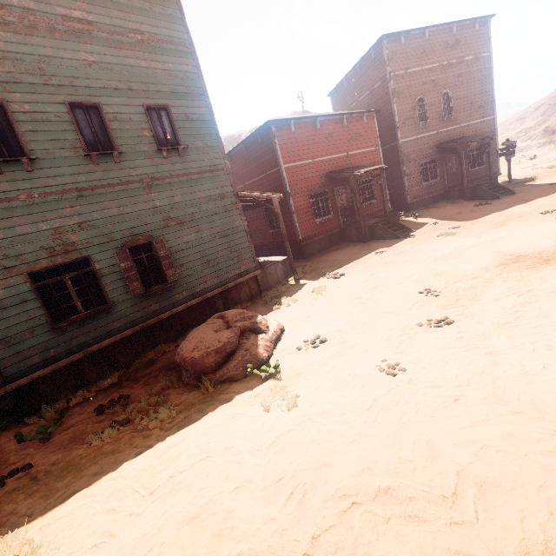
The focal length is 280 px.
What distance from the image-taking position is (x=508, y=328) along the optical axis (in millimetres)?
5113

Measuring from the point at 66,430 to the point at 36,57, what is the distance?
8741 mm

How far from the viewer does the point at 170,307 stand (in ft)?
29.4

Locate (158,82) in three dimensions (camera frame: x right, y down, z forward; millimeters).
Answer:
(-3719, -6100, 8656)

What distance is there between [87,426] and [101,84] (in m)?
8.66

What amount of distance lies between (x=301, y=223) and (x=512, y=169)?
30380mm

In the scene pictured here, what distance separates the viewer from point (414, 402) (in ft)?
11.9

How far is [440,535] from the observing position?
80.2 inches

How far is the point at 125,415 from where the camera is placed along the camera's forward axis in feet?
17.9

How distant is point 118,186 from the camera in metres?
7.95

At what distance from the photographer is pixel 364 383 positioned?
4398 millimetres

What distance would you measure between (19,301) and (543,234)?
49.7 feet

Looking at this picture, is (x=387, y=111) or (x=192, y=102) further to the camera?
(x=387, y=111)

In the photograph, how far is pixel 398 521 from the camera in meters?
2.20

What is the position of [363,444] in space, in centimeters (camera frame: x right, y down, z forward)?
(97, 188, 314)

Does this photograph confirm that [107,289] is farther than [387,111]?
No

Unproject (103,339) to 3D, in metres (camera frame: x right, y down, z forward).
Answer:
(-4.84, 1.70, 7.72)

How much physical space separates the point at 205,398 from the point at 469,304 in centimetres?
613

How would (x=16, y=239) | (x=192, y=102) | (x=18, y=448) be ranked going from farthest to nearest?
(x=192, y=102)
(x=16, y=239)
(x=18, y=448)

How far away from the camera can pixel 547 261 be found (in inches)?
289

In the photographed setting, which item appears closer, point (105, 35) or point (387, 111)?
point (105, 35)

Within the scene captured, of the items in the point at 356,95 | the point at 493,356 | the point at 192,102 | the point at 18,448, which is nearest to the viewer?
the point at 493,356

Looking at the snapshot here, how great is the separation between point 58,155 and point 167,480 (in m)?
7.89
